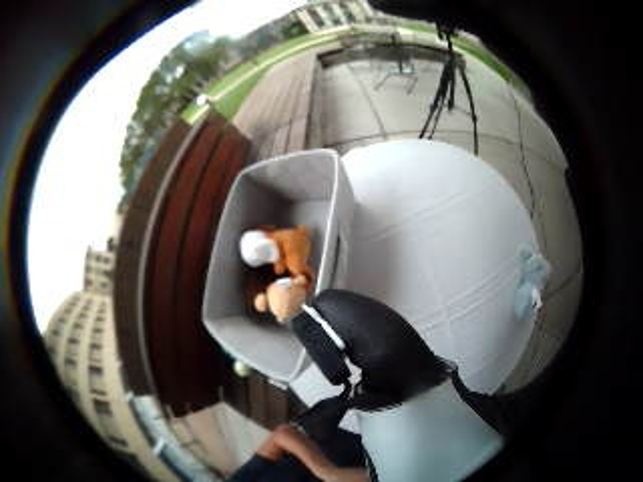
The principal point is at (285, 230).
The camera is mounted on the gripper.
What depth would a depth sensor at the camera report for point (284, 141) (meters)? About 1.162 m.
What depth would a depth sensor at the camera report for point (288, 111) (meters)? About 1.338 m.
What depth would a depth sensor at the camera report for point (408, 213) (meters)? About 0.275 m.
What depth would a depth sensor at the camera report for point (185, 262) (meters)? About 0.881 m.
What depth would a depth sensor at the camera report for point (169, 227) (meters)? About 0.840 m.
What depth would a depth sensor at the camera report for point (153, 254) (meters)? About 0.745 m.
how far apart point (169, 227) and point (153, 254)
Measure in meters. About 0.193 m.
